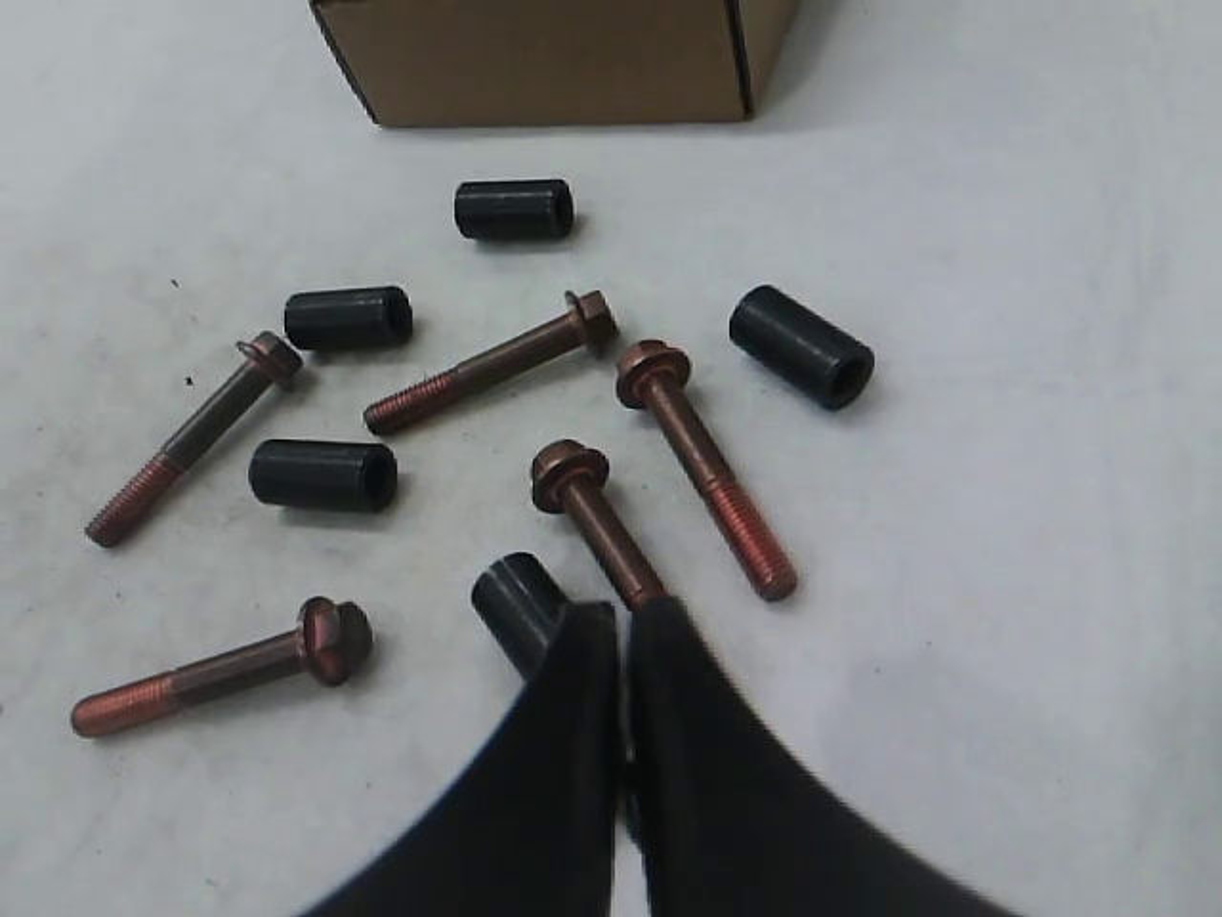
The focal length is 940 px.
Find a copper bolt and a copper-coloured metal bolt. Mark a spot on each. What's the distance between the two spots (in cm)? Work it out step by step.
Copper bolt: at (569, 472), depth ~ 22.1 cm
Copper-coloured metal bolt: at (329, 644), depth ~ 20.7 cm
Offset in the image plane ~ 6.4 cm
Depth offset = 22.1 - 20.7 = 1.4 cm
Distance = sqrt(offset in the image plane**2 + depth offset**2) = sqrt(6.4**2 + 1.4**2) = 6.6 cm
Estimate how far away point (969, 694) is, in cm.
18.4
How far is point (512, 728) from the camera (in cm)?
8.7
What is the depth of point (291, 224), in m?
0.345
